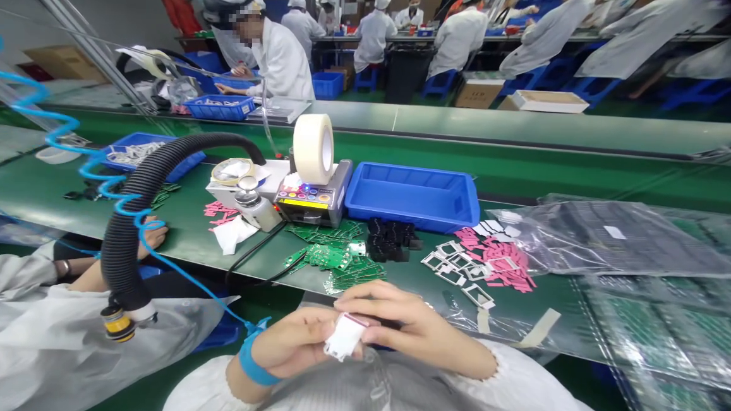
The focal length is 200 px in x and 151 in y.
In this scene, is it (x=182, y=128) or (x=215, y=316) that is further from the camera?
(x=182, y=128)

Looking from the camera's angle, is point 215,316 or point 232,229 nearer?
point 232,229

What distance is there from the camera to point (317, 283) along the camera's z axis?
338 mm

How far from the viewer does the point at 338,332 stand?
0.183 metres

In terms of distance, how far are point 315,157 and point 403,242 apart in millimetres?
280

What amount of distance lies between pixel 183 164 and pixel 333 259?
572mm

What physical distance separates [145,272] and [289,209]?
68.9 cm

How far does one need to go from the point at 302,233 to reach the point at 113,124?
140.4cm

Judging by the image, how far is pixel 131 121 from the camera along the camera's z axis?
0.773m

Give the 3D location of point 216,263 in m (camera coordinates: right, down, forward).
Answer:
(-0.290, 0.153, 0.334)

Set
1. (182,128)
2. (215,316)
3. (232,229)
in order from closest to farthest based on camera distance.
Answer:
(232,229), (215,316), (182,128)

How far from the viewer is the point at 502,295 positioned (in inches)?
15.07

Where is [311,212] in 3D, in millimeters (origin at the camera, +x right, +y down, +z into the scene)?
(-98, 16, 342)

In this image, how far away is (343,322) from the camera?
18.4 centimetres

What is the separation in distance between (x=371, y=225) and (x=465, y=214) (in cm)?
18.3

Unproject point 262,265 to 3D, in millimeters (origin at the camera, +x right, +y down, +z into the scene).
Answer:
(-285, 222, 500)

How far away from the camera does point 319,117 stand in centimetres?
25.7

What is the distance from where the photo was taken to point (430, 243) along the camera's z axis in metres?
0.438

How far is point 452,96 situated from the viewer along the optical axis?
3707 millimetres

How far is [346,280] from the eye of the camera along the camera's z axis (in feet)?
1.100

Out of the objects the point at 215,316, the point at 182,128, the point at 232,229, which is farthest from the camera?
the point at 182,128

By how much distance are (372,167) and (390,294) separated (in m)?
0.376
